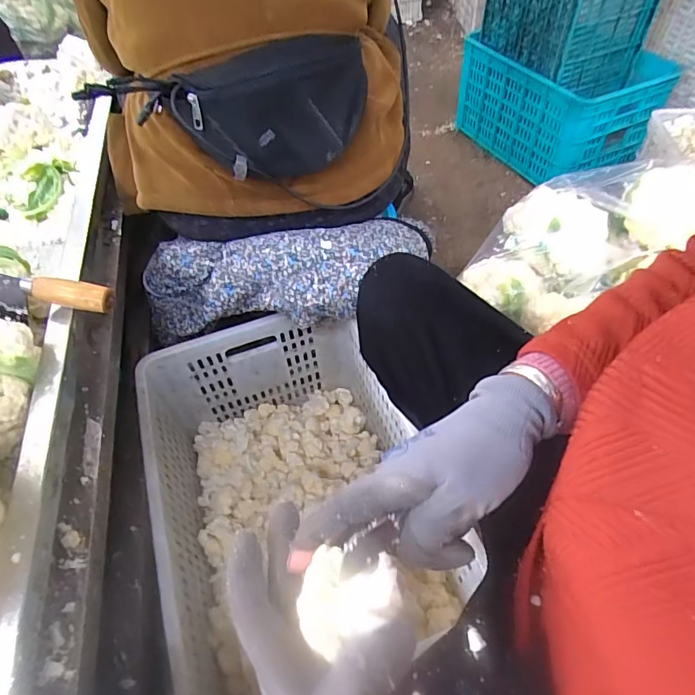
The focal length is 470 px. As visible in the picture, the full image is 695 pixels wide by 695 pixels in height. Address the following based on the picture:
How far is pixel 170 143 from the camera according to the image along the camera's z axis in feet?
2.049

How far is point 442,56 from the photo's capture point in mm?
2110

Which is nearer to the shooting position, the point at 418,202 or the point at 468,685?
the point at 468,685

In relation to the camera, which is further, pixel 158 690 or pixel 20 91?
pixel 20 91

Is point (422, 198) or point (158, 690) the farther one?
point (422, 198)

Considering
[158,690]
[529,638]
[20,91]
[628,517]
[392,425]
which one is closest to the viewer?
[628,517]

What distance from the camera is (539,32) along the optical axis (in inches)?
47.18

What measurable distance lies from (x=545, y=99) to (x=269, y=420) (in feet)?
3.675

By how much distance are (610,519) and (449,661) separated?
0.797 feet

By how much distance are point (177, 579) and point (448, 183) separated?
49.55 inches

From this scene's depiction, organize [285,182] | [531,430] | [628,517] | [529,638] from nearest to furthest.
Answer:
[628,517]
[531,430]
[529,638]
[285,182]

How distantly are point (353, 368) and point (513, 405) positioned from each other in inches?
23.32

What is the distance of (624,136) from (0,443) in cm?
154.1

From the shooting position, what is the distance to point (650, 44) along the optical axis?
1.259m

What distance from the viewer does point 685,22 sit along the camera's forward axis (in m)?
1.206

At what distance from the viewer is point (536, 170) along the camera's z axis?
1372 mm

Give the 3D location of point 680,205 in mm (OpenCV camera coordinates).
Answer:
(517, -220, 732)

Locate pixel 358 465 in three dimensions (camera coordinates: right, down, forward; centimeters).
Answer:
(1.9, 19.9, 79.6)

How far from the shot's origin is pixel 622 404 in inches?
8.11

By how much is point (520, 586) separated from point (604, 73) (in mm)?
1437

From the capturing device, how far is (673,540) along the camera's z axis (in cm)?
17.4

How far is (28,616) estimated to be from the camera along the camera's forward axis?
35.8cm

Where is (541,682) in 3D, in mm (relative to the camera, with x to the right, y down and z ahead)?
(121, 209, 295)
